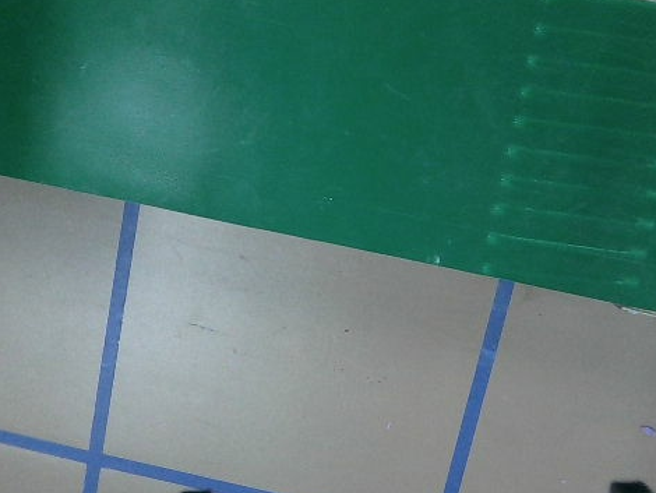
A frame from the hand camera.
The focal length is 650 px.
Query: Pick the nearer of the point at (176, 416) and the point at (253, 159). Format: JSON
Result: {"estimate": "point at (253, 159)"}
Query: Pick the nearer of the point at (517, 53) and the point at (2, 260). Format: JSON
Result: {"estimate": "point at (517, 53)"}
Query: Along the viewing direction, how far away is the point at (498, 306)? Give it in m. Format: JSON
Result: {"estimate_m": 0.404}
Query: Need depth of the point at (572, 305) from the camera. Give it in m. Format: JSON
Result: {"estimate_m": 0.398}
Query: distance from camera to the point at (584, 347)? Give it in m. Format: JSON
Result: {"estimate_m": 0.401}
